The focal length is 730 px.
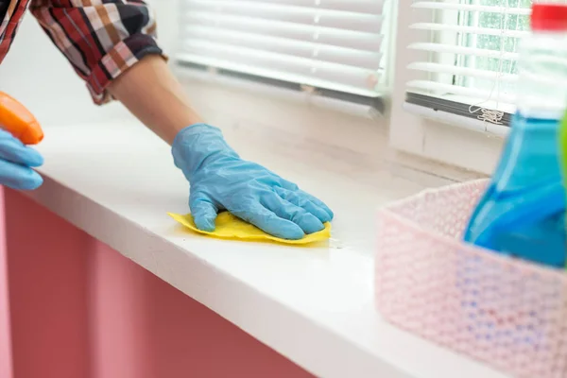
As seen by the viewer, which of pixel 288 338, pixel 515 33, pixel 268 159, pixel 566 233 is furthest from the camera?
pixel 268 159

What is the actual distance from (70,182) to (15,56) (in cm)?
37

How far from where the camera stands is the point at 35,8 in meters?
1.06

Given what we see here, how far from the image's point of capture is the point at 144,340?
1.08 metres

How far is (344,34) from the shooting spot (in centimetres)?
103

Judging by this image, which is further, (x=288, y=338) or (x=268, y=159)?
(x=268, y=159)

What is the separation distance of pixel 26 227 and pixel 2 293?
13 centimetres

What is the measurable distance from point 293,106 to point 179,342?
40 centimetres

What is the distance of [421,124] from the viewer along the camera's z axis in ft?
3.04

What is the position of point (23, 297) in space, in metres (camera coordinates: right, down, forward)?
(-0.42, 0.17, 1.17)

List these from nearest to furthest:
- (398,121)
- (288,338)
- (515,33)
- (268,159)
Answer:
(288,338), (515,33), (398,121), (268,159)

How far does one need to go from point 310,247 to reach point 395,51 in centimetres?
33

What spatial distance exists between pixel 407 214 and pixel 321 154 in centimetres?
54

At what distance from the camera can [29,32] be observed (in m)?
1.24

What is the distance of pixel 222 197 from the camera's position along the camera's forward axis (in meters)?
0.81

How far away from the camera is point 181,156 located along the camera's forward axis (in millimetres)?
909

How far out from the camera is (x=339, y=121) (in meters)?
1.07

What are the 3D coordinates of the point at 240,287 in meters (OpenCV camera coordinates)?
(-0.04, 0.09, 0.65)

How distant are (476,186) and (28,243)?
0.78 m

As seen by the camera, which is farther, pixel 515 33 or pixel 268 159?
pixel 268 159

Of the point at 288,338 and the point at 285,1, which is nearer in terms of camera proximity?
the point at 288,338

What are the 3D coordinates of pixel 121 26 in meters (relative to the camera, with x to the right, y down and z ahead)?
(-0.22, -0.22, 1.00)

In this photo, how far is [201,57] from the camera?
1329 millimetres
